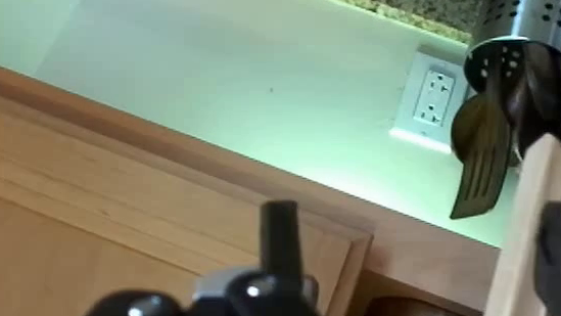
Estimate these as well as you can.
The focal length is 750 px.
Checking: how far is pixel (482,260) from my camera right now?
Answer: approx. 43.8 centimetres
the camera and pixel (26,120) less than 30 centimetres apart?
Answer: no
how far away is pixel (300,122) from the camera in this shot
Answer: approx. 82.8 centimetres
